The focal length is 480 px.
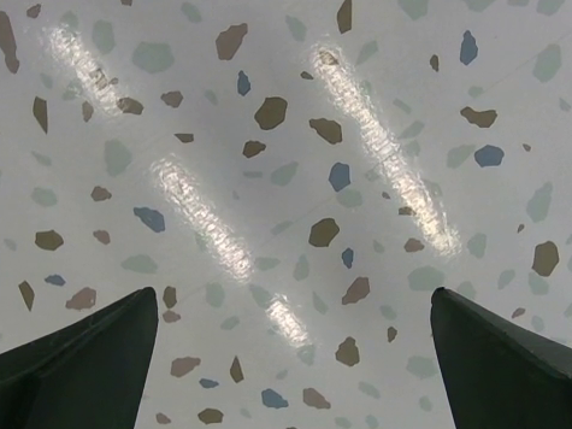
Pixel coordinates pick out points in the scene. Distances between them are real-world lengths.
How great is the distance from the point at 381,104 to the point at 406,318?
0.410 feet

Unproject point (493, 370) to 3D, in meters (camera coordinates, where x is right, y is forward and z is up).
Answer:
(0.045, 0.100, -0.034)

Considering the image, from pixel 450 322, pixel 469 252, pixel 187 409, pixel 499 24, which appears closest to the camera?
pixel 450 322

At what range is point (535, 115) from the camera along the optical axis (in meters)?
0.249

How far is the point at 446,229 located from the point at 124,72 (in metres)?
0.192

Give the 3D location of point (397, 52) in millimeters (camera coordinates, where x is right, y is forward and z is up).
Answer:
(57, 244, 82)

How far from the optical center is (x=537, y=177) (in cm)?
25.7

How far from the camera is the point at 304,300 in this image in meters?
0.277

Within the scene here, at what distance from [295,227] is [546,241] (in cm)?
14.4

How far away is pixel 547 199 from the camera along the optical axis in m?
0.260

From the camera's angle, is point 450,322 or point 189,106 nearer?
point 450,322

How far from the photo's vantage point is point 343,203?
263 mm

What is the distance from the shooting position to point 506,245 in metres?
0.267

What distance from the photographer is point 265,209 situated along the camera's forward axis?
0.264 m

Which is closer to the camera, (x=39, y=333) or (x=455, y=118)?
(x=455, y=118)

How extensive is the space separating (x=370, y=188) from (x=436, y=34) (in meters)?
0.084

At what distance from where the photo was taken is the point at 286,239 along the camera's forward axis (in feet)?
0.879

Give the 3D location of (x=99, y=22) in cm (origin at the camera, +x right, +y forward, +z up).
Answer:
(-9.3, 24.3, 9.6)

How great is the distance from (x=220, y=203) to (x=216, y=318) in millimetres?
70

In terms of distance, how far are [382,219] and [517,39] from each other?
11.4 cm

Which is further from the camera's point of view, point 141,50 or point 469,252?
point 469,252

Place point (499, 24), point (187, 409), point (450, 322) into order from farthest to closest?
1. point (187, 409)
2. point (499, 24)
3. point (450, 322)

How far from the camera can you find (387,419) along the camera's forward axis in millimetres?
295
